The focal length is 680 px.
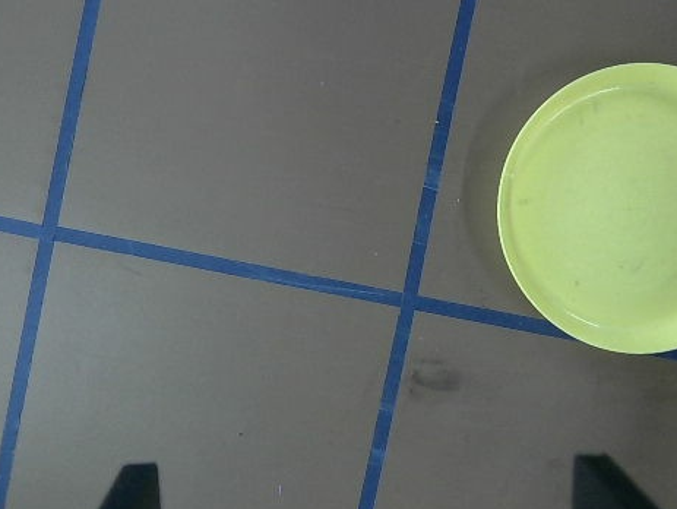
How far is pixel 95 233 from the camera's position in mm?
442

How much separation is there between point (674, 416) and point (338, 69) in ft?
1.059

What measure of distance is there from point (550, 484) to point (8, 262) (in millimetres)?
392

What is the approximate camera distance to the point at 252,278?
44.9 cm

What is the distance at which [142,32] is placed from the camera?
0.433 meters

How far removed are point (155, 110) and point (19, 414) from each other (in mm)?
223

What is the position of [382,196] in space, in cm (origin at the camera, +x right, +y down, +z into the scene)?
(2.9, -3.8, 44.7)

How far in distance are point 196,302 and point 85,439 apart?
11.9 cm

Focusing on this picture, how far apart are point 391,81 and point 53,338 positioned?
0.925 feet

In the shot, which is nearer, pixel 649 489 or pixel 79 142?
pixel 79 142

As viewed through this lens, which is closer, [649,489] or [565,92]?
[565,92]

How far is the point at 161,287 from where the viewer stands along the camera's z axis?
44.7 centimetres

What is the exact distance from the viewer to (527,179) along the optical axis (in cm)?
44.6

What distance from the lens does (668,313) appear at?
45.6cm

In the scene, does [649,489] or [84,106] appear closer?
[84,106]

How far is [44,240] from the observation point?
0.442 meters

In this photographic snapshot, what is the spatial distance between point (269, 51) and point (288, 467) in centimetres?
27.7

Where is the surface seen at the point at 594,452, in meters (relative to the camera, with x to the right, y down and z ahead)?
(0.171, 0.133, 0.467)

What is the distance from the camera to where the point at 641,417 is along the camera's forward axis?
46.6 centimetres

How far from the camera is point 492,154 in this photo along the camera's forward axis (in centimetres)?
44.8

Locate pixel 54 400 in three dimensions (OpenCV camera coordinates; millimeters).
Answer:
(-190, 97, 451)
